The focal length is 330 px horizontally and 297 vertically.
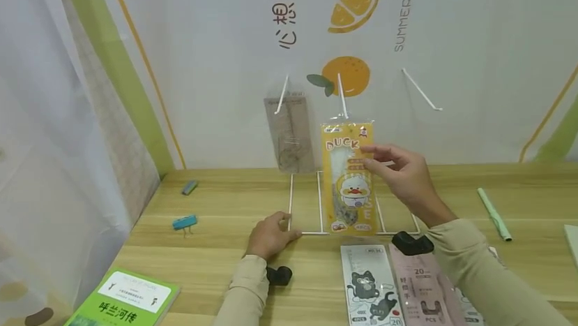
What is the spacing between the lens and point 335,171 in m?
0.548

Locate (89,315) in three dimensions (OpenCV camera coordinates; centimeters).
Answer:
(-33.7, 28.7, 55.0)

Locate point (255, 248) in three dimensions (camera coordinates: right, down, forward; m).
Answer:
(-0.057, 0.159, 0.561)

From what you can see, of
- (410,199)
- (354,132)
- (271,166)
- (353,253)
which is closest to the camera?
(410,199)

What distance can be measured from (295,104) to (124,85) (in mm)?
341

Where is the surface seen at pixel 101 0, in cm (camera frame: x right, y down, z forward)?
(-31.0, -29.7, 49.6)

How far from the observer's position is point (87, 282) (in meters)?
0.623

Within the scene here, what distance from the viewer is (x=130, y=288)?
590 millimetres

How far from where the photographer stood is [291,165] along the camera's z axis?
0.734 m

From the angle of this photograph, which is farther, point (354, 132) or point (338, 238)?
point (338, 238)

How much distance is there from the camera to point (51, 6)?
1.451ft

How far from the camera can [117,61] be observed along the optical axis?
0.567 metres

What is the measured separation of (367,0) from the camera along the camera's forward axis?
1.808 feet

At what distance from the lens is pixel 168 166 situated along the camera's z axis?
849 mm

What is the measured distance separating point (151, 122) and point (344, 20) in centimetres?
47.0

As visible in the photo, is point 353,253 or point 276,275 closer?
point 276,275

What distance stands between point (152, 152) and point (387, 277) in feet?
1.935

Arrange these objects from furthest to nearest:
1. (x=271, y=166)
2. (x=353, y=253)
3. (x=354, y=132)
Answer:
(x=271, y=166), (x=353, y=253), (x=354, y=132)

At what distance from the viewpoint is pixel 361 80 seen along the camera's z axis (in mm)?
667

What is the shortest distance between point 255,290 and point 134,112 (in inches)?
18.02

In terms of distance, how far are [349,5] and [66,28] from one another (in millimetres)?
471

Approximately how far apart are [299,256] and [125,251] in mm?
360
